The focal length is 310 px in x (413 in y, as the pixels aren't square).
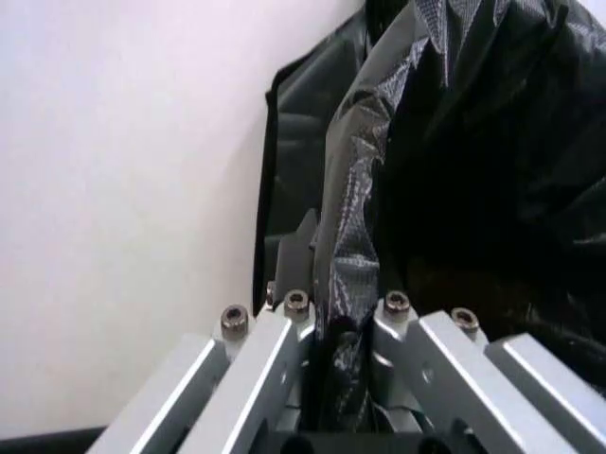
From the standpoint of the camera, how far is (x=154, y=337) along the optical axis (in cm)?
45.5

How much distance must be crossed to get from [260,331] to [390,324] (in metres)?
0.04

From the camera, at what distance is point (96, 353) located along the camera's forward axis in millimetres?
433

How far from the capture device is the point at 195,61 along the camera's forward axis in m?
0.38

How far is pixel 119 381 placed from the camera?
456 millimetres

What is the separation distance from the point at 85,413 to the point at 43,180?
26.6 cm

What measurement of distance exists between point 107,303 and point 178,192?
0.15 metres

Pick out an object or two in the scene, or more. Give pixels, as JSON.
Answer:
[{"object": "film", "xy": [356, 256]}]

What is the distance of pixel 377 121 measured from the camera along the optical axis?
0.374 feet

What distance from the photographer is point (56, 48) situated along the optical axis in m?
0.34

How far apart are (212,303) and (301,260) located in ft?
1.27

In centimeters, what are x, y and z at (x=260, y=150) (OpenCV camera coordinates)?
(-5.6, -8.3, 43.5)

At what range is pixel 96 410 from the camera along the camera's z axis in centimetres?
45.5

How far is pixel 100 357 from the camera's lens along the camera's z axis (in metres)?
0.44

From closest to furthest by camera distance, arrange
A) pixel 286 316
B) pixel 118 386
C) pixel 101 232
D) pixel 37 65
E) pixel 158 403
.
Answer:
pixel 158 403, pixel 286 316, pixel 37 65, pixel 101 232, pixel 118 386

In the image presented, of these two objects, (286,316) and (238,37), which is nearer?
(286,316)

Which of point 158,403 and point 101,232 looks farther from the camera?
point 101,232

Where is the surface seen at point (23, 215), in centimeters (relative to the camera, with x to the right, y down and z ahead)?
(-33.3, -1.2, 36.4)
